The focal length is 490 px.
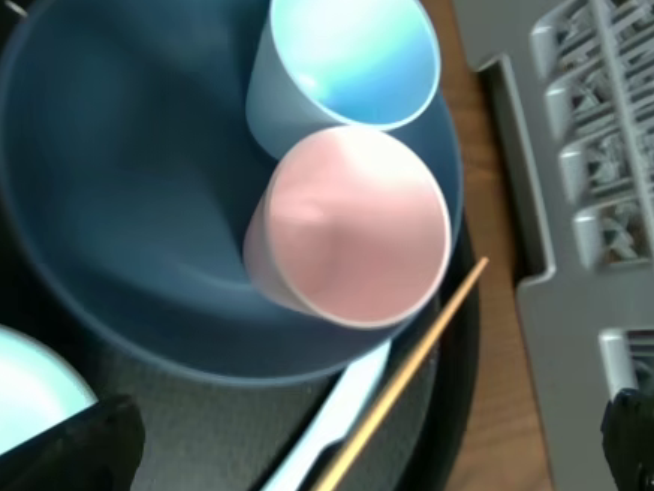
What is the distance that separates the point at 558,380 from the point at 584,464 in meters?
0.05

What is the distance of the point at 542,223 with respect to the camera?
293mm

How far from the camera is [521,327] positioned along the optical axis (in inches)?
12.46

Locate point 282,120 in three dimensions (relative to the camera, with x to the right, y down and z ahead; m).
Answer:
(-0.019, -0.054, 0.213)

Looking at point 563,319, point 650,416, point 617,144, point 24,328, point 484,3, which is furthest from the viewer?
point 484,3

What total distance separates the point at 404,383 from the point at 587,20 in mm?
227

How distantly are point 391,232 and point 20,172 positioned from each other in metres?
0.14

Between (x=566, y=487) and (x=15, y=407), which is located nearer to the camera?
(x=15, y=407)

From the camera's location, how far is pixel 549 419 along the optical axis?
0.30m

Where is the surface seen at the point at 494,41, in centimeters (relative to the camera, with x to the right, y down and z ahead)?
(11.2, -13.6, 31.3)

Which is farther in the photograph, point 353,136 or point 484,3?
point 484,3

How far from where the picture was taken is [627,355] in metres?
0.26

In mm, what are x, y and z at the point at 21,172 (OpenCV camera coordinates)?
(-109, -26, 185)

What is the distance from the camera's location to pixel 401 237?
20.4 cm

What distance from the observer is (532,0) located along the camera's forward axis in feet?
0.93

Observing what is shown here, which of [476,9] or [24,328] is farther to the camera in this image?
[476,9]

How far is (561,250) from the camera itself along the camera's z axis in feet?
0.93

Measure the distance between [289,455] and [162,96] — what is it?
0.19 meters

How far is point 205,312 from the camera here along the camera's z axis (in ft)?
0.77

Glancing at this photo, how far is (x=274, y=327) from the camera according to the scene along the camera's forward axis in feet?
0.80

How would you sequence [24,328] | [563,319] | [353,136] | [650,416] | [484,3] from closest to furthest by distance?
[650,416]
[353,136]
[24,328]
[563,319]
[484,3]

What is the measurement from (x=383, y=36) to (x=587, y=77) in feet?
0.43

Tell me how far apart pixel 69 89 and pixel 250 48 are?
0.09 meters
